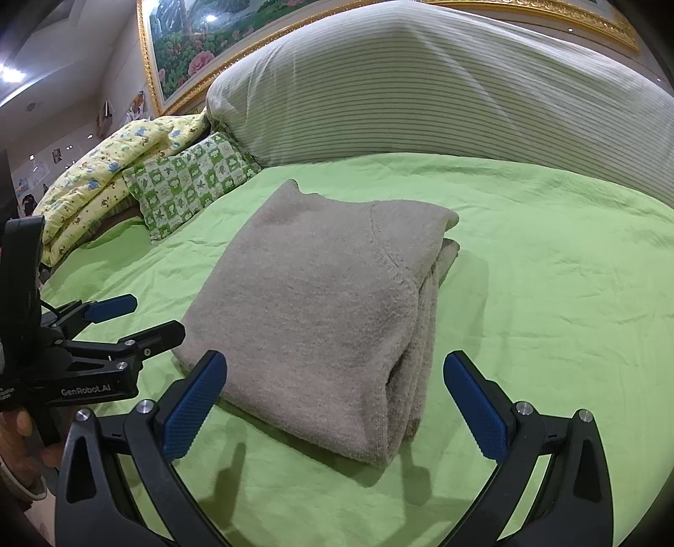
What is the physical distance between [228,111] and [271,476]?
69.4cm

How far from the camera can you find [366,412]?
0.408 ft

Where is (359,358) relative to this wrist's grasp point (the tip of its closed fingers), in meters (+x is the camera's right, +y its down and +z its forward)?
(0.011, 0.009, 0.018)

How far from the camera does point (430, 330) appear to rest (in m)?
0.169

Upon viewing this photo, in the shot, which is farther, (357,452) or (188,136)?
(188,136)

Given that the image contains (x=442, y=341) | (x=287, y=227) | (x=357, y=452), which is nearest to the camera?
(x=357, y=452)

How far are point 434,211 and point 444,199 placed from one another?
5.12 inches

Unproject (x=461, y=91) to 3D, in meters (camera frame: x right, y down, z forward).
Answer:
(0.205, -0.319, 0.315)

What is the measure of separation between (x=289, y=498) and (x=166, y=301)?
0.314 m

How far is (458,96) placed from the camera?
1.058 feet

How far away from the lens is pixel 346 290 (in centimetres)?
18.2

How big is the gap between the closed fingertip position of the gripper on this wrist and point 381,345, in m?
0.028

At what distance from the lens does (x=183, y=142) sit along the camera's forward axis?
0.525 metres

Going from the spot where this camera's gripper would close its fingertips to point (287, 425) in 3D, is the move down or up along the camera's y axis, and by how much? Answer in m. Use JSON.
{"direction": "down", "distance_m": 0.050}

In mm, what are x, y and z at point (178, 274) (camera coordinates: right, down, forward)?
(-257, -11, 360)

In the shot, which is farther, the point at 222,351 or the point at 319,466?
the point at 222,351

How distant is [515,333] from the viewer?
17.5 centimetres

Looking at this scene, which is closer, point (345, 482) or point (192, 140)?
point (345, 482)

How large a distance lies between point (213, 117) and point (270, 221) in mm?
534

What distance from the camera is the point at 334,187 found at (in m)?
0.433

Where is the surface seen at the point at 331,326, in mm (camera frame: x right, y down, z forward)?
(-5, 30, 168)

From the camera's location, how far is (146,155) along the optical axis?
0.458 metres

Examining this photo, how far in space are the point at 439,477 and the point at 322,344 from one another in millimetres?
115

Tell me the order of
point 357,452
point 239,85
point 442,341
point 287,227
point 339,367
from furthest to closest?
point 239,85 > point 287,227 > point 442,341 > point 339,367 > point 357,452

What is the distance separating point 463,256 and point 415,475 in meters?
0.216

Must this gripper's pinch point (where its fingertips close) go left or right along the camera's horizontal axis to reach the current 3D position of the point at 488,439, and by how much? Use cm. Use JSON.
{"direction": "right", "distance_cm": 4.9}

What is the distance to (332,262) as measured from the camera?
20.5cm
